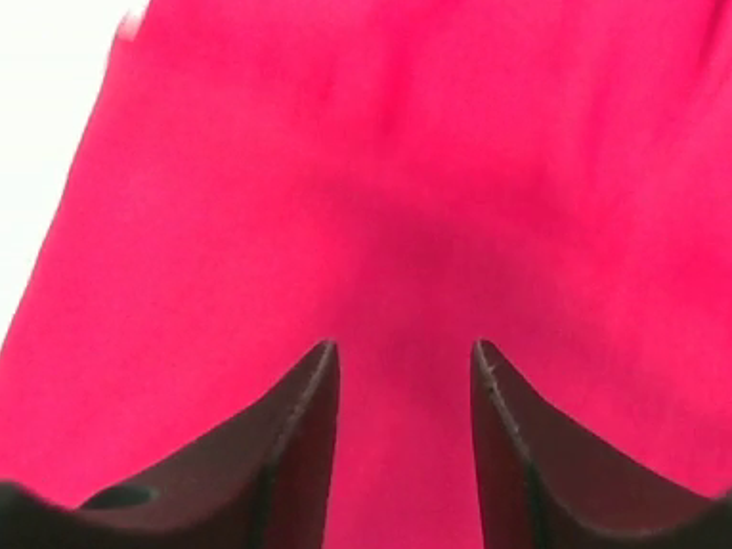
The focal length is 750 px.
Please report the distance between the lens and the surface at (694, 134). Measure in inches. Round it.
Somewhere near 8 inches.

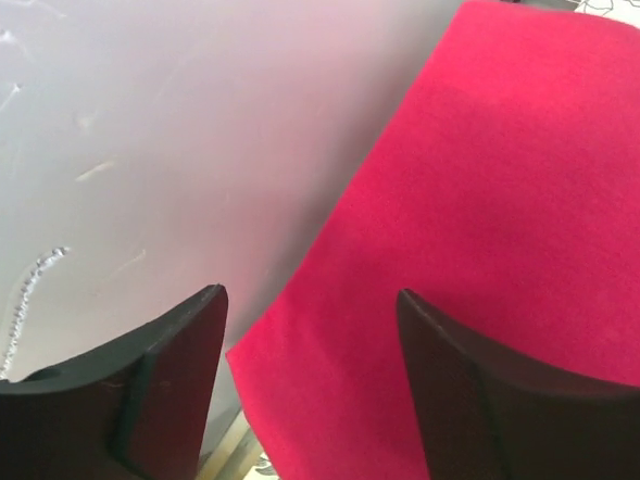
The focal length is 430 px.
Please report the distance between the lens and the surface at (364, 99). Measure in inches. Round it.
Somewhere near 7 inches.

